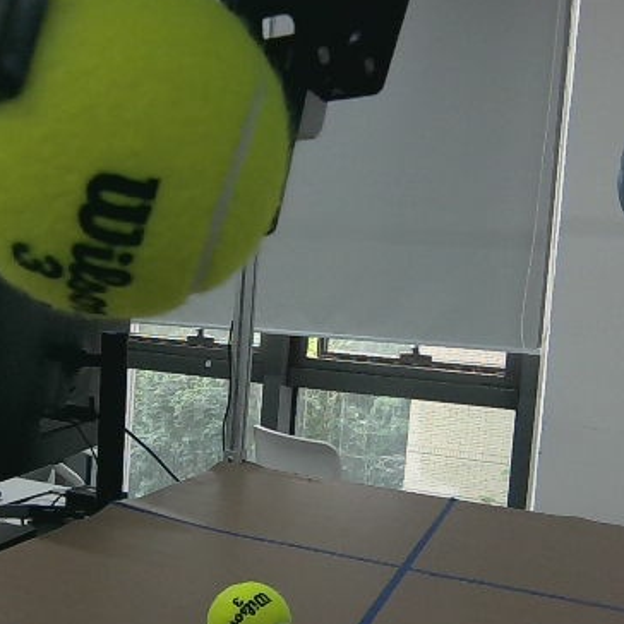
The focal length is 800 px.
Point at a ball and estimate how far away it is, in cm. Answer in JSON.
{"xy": [115, 189], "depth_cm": 13.5}
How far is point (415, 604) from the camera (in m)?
0.81
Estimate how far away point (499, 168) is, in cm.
237.2
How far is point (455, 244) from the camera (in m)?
2.42
